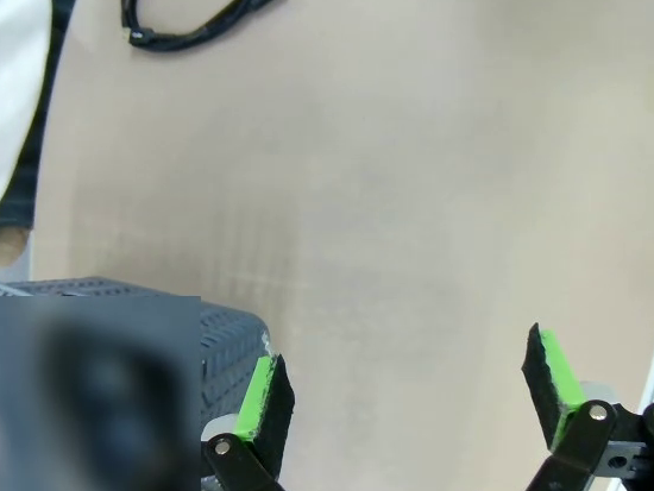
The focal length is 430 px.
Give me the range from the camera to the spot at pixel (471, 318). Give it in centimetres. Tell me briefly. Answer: 29.3 centimeters from the camera.
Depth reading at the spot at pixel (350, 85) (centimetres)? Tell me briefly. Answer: About 30.6 centimeters from the camera.
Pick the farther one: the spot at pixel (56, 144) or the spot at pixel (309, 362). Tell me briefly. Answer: The spot at pixel (56, 144).
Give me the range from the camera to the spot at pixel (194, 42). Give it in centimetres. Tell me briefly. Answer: Around 32.5 centimeters.
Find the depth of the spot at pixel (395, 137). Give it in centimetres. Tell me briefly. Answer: I'd say 30.0 centimeters.
